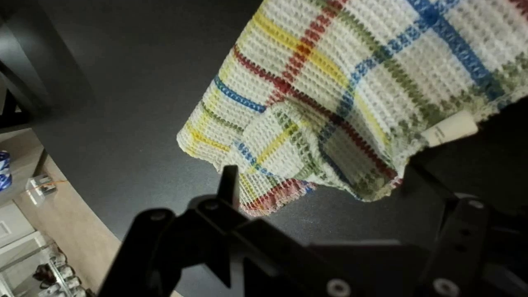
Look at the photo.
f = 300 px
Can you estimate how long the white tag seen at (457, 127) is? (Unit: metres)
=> About 0.023m.
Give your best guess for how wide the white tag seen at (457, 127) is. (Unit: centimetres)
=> About 1.1cm.
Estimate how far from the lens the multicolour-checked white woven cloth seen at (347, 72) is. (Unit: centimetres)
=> About 18.8cm.
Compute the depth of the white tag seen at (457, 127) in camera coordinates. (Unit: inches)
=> About 5.7in.
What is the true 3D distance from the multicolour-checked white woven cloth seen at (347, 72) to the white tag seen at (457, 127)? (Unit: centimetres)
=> About 7.0cm.
